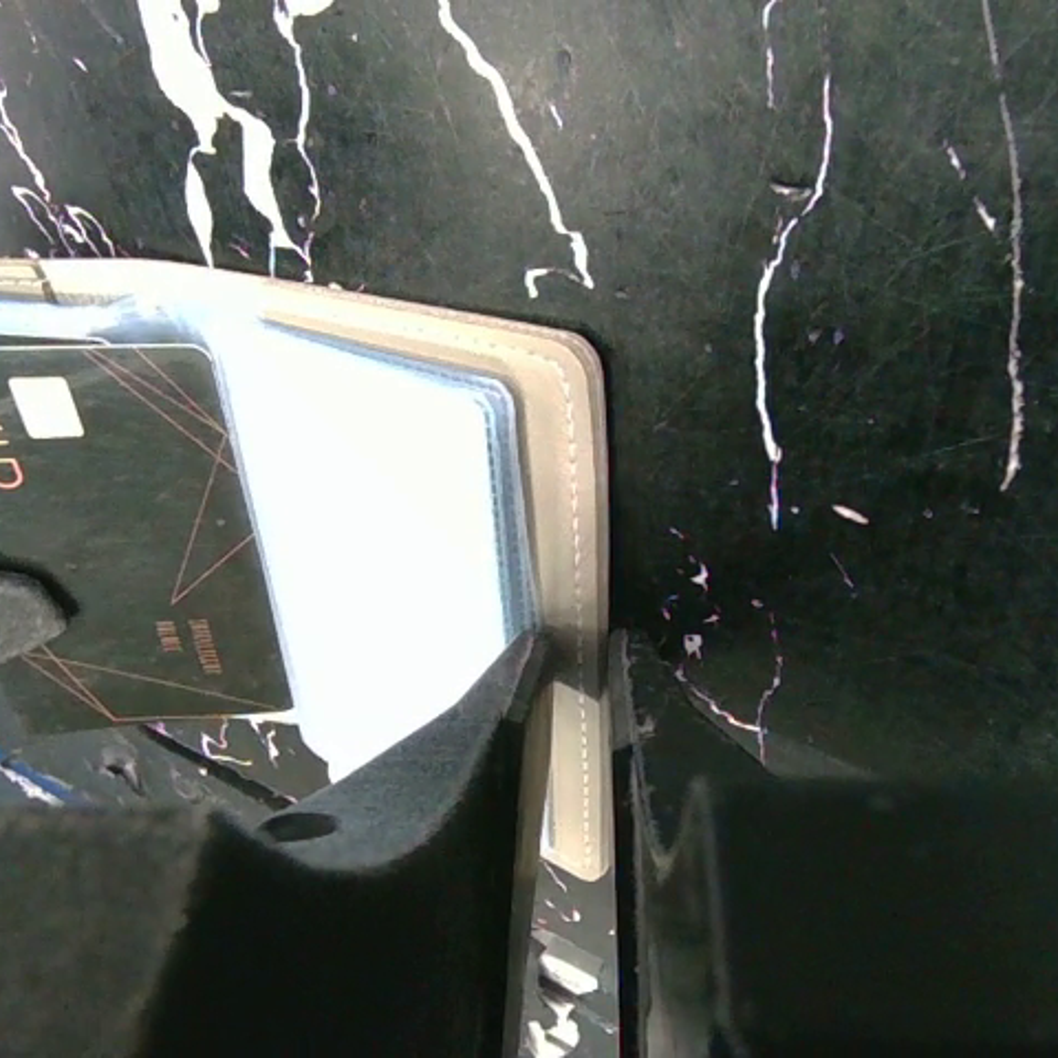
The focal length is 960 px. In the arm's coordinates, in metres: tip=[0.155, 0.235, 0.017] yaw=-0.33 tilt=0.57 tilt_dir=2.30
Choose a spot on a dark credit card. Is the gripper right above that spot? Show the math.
Dark credit card: at (95, 519)
Going straight down, the gripper lands at: (574, 651)
Gap right in the image ≈ -0.088 m
Gap up in the image ≈ 0.007 m
Image right, in the arm's axes = (cos(yaw), sin(yaw)) = (cos(-0.33), sin(-0.33)) = (0.946, -0.324)
Image up, in the arm's axes = (-sin(yaw), cos(yaw)) = (0.324, 0.946)
Move = gap right × image right + gap up × image up = -0.088 × (0.946, -0.324) + 0.007 × (0.324, 0.946) = (-0.081, 0.035) m
New position = tip + move = (0.155, 0.235) + (-0.081, 0.035) = (0.074, 0.270) m
Length of the move = √((-0.081)² + 0.035²) = 0.088 m
Lined up (within 0.02 m)? 0.088 ≥ 0.02, so no
